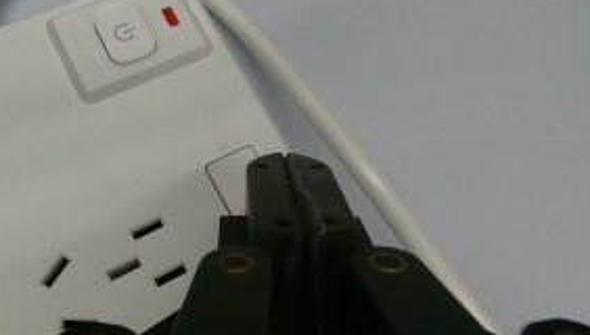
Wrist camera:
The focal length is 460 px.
So how far away from us is the point at [409, 195] in this picture (cm)?
15.2 cm
If I'm looking through this camera, how far away is the point at [549, 70] (cm)?
18.1 cm
Tell me the distance from the viewpoint to the point at [515, 5]. Report lengths in cm.
18.9 cm
Next, the distance between the point at [515, 5] and the point at [526, 114]. Report lengths in cm.
4.8 cm
